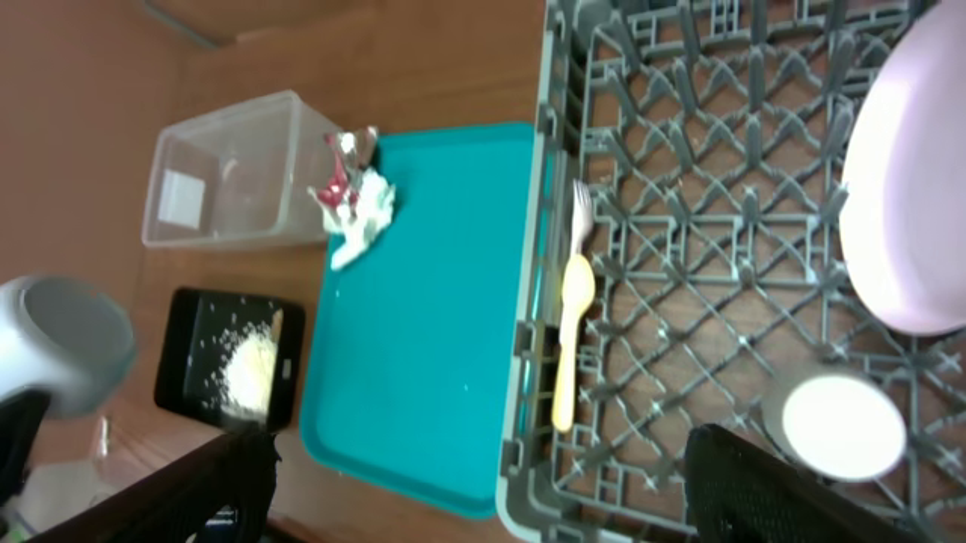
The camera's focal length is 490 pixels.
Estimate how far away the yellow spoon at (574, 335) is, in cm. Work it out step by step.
Actual size ≈ 15.5 cm
Edges: (566, 431), (581, 255)
Size in pixels = √((581 − 566)² + (431 − 255)²) = 177 px
Distance from the camera = focal length × actual size / size in pixels = 490 × 15.5 / 177 = 42.9 cm
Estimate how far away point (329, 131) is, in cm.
65.1
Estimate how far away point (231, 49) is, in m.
0.878
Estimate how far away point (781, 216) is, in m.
0.394
